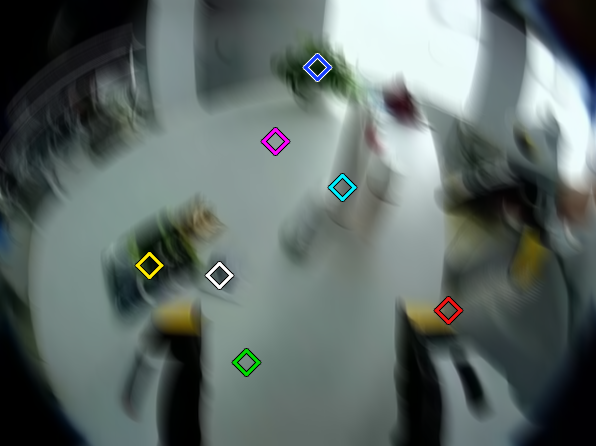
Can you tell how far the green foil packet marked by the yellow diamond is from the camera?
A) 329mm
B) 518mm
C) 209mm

C

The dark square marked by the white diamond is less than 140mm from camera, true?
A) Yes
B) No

B

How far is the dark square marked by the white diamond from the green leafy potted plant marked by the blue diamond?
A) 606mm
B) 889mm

B

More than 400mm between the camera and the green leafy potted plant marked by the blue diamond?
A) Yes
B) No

A

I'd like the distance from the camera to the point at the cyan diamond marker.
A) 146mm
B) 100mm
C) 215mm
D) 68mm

C

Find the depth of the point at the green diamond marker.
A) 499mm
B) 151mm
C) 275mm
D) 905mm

B

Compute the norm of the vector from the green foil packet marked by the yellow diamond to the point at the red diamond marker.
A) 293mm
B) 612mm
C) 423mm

C

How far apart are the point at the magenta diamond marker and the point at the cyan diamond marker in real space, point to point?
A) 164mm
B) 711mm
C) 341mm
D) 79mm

C

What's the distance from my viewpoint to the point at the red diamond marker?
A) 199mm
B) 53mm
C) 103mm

A

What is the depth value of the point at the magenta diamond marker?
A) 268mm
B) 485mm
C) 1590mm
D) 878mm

B

